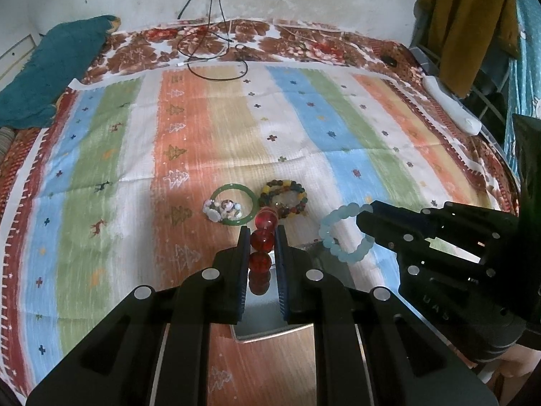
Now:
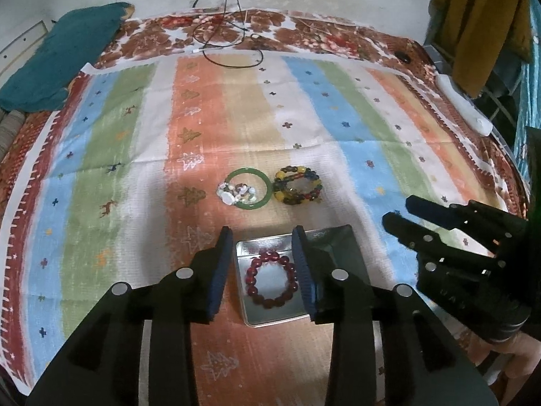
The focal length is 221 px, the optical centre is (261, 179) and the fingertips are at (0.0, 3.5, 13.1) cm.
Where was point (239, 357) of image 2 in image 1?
[232, 370]
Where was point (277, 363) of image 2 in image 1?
[270, 376]
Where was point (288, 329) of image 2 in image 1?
[280, 343]
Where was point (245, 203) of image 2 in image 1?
[231, 220]
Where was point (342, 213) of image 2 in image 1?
[329, 226]
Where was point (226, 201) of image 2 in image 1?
[212, 219]
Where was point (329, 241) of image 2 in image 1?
[316, 254]
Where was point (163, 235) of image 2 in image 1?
[152, 254]
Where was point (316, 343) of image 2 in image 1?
[307, 355]
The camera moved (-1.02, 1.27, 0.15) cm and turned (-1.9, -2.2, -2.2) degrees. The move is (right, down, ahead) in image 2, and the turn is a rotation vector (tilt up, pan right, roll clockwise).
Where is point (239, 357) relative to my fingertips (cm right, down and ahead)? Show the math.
Match in image 1: (232, 370)
Lens distortion: too large to triangulate
Depth ~ 19.2 cm
Right of the camera ~ -2.5 cm
Down from the camera ~ 20.4 cm
Offset = (right, down, depth) - fingertips = (-2.5, 20.4, 19.2) - (0.0, 3.5, 13.1) = (-2.5, 16.9, 6.1) cm
Would closing now pinch that exact spot? no
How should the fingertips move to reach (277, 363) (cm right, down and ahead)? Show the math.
Match in image 1: (270, 376)
Lens distortion: too large to triangulate
Depth ~ 19.1 cm
Right of the camera ~ 1.9 cm
Down from the camera ~ 21.5 cm
Offset = (right, down, depth) - fingertips = (1.9, 21.5, 19.1) - (0.0, 3.5, 13.1) = (1.9, 18.0, 6.0) cm
Would closing now pinch that exact spot? no
